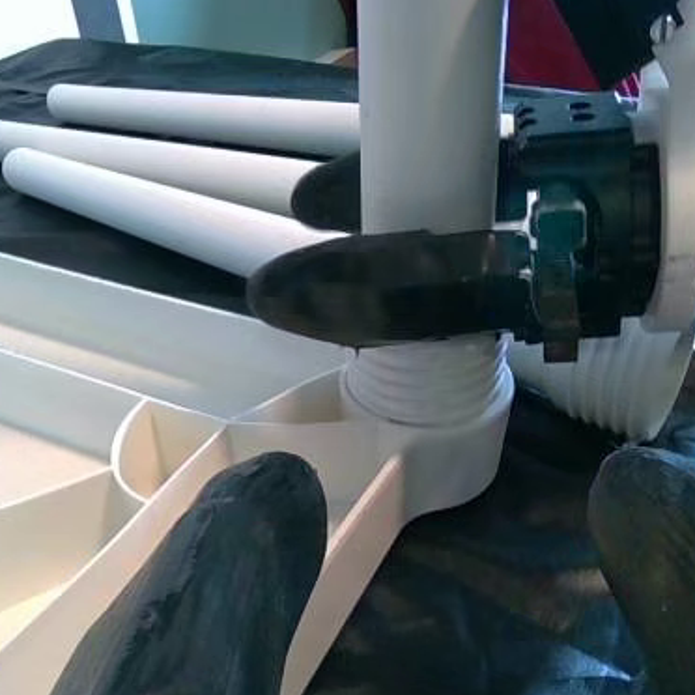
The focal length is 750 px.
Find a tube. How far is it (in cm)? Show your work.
Pixel: (234, 238)
Opposite edges: (158, 243), (173, 189)
Apparent size = sqrt((173 - 158)^2 + (243 - 189)^2) = 56 px
Actual size ≈ 2.6 cm
Depth = focal length * actual size / apparent size = 750 * 2.6 / 56 = 34.8 cm
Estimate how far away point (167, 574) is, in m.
0.07
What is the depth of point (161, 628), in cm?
6.3
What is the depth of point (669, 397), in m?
0.24
